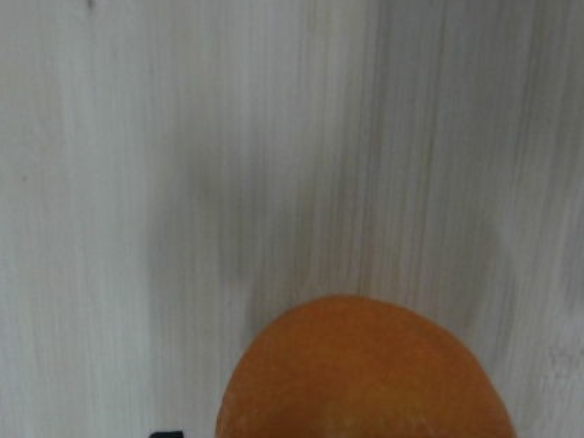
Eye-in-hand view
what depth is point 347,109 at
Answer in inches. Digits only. 6.6
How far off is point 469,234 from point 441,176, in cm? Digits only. 1.9
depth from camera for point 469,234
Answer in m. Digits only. 0.178
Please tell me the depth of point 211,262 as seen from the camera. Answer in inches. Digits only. 7.1
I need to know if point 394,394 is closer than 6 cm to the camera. no
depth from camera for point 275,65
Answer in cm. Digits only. 16.4
